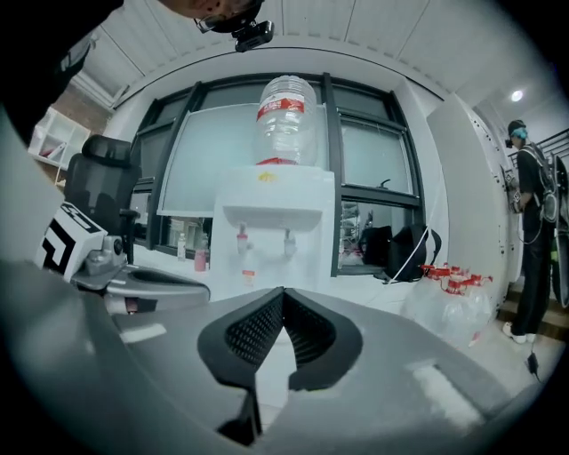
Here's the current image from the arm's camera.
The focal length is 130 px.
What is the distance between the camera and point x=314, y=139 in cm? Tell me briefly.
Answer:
40.2 cm or so.
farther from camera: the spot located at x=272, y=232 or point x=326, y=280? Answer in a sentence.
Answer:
The spot located at x=272, y=232 is further.
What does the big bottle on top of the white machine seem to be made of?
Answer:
Clear plastic
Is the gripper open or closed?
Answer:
Its tips look closed together
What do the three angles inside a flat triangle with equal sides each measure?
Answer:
Each angle measures 60 degrees.
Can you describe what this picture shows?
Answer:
A fisheye view over a gripper shows a white water dispenser with a large bottle on top in front of dark-framed windows, with an office chair on the left and a person standing on the right.
